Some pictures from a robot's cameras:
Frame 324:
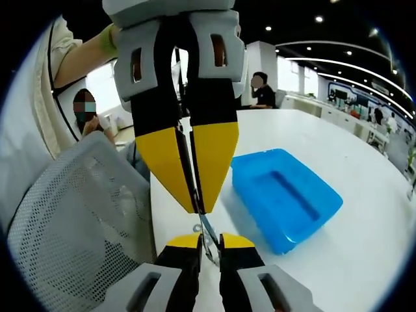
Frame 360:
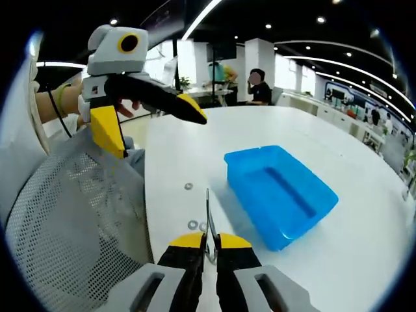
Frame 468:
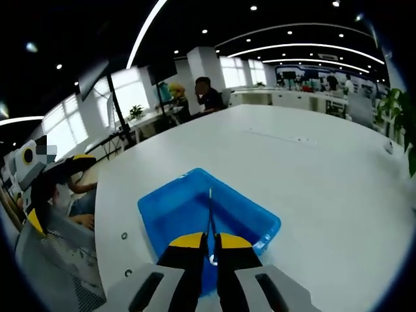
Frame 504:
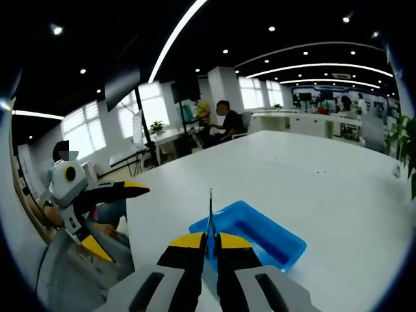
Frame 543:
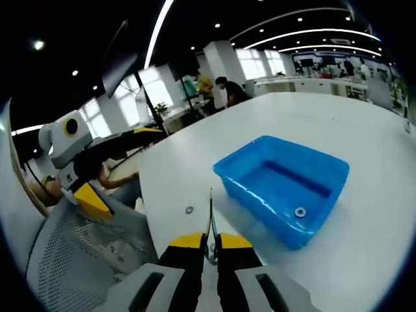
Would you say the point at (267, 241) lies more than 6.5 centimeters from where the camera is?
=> yes
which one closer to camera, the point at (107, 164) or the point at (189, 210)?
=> point at (189, 210)
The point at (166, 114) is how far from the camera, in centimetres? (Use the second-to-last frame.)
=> 406.5
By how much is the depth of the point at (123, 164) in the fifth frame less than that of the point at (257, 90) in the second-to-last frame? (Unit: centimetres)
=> 132.0
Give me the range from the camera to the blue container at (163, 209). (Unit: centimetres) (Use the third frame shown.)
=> 21.7
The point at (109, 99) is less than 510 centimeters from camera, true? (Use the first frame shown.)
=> yes
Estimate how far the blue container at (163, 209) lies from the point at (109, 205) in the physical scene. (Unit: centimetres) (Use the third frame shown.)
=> 19.4
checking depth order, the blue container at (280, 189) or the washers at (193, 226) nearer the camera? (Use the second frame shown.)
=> washers
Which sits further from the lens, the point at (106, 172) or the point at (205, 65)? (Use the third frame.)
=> point at (205, 65)
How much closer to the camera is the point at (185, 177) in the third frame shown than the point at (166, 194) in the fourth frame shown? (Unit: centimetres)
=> 23.4
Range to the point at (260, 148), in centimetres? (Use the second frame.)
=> 24.4
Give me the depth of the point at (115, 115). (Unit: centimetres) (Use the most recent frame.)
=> 324.8
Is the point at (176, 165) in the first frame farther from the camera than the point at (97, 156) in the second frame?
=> no
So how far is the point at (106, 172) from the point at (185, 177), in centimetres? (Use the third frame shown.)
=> 45.9
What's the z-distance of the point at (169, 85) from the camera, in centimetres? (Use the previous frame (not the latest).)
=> 386.1
